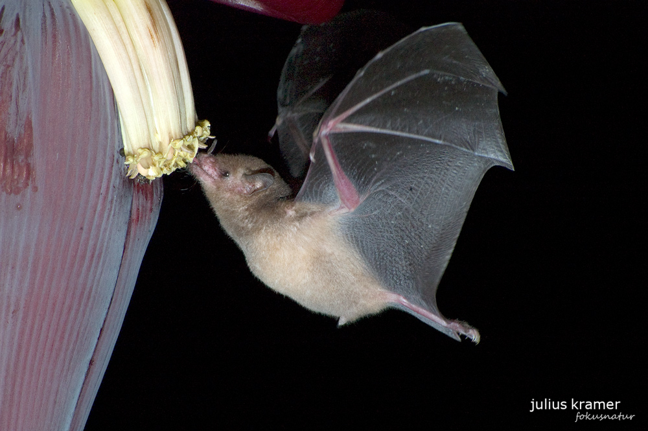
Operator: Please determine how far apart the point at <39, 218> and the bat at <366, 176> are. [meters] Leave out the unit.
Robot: 0.089
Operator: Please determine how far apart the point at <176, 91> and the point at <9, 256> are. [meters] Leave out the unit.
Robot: 0.050
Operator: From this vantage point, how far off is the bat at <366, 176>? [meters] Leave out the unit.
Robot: 0.190
